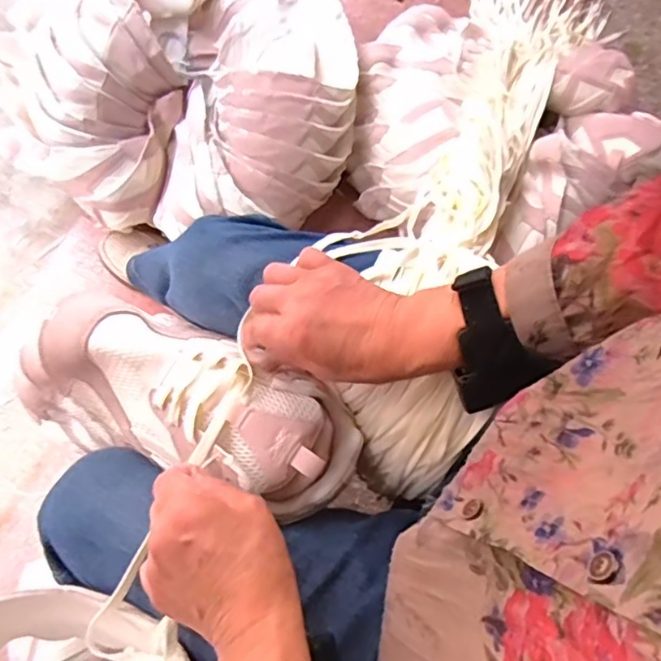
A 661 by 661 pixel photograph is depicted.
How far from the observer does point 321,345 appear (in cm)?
36.2

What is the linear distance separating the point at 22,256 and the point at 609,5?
1079 millimetres

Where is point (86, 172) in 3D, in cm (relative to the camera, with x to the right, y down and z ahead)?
(-32.0, -20.7, 77.4)

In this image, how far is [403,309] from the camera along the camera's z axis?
0.359 meters

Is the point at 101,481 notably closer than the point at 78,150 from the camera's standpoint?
Yes

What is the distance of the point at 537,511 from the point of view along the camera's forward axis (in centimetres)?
26.1

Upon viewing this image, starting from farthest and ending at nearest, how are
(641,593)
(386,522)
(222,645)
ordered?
(386,522) > (222,645) > (641,593)

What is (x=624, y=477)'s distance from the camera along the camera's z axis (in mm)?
237

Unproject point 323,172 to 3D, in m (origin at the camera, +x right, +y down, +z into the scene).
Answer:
(-0.010, -0.219, 0.819)

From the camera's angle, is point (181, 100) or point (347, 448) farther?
point (181, 100)

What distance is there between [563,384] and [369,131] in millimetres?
645

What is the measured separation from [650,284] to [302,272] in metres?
0.203

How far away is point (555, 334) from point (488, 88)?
0.596 m

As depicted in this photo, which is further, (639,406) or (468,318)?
(468,318)

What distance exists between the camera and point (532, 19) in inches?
39.89

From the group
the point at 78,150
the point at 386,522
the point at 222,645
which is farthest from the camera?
the point at 78,150

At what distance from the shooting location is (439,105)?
803 millimetres

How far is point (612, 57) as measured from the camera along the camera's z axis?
2.773 ft

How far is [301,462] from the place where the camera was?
15.84 inches

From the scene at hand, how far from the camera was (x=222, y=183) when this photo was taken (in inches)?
30.81

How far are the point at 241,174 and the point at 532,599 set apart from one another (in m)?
0.656

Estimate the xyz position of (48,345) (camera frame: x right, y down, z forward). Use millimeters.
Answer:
(-187, 10, 392)

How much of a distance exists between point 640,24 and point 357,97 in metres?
0.557
